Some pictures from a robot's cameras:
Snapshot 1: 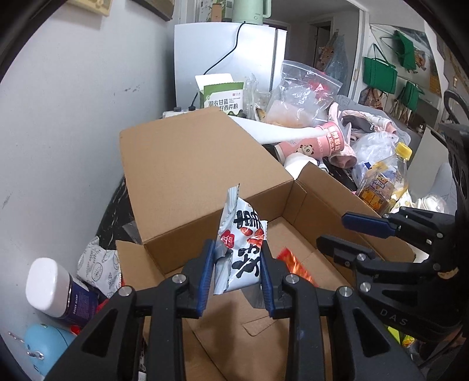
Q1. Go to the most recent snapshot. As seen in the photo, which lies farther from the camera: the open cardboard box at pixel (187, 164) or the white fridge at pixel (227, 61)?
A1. The white fridge, I'd say.

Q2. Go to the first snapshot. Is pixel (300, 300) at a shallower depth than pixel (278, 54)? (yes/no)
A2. yes

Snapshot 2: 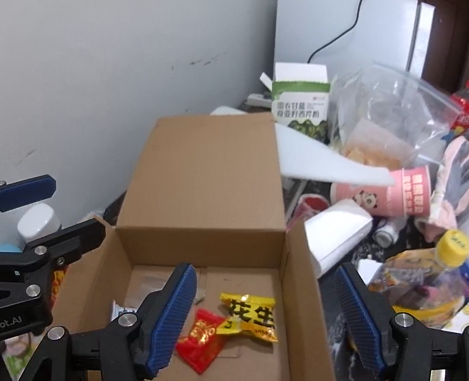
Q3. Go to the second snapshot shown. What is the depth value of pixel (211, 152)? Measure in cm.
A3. Roughly 41.9 cm.

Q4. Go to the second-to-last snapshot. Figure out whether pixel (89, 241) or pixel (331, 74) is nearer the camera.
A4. Pixel (89, 241) is nearer the lens.

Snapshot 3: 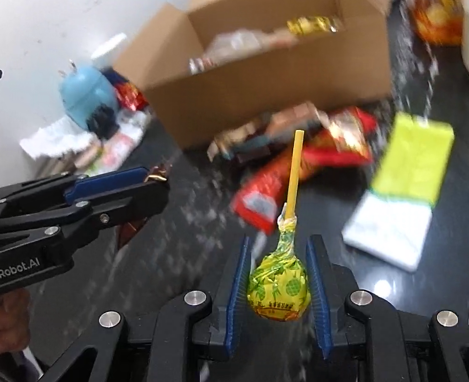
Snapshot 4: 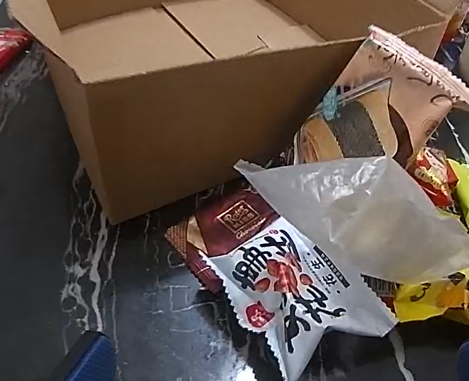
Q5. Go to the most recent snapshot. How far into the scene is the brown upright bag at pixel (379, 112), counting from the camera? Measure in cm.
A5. About 18.5 cm.

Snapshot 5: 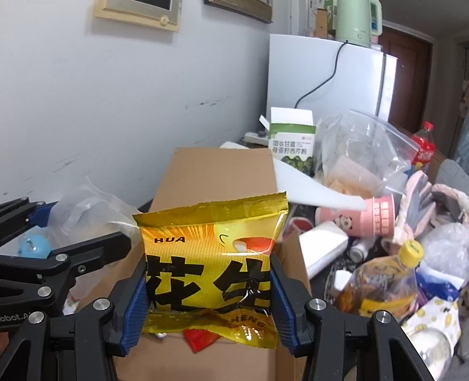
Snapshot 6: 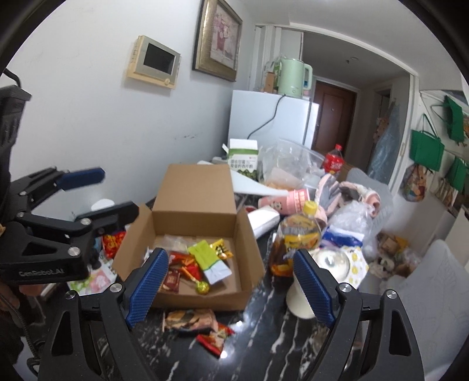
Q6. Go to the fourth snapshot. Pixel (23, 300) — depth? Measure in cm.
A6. That's 17.7 cm.

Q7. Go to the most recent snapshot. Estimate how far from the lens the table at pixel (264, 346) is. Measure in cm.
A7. It's about 25.8 cm away.

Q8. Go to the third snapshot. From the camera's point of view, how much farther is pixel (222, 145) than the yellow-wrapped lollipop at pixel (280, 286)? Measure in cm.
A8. Pixel (222, 145) is 12.9 cm farther back.

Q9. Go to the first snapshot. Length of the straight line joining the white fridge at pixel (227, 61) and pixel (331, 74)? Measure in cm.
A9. That's roughly 156.8 cm.

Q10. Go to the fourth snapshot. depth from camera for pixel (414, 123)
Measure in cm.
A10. Approximately 17.5 cm.

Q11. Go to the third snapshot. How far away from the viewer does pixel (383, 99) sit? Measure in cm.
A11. Roughly 23.9 cm from the viewpoint.

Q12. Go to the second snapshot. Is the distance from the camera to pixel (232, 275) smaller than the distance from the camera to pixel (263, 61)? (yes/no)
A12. yes

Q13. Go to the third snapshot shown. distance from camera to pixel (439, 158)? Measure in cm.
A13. Estimated at 17.4 cm.

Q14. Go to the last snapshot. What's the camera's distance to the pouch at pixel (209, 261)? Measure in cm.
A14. 39.3 cm or so.

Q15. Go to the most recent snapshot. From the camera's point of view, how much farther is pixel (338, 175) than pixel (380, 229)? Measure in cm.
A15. By about 33.2 cm.

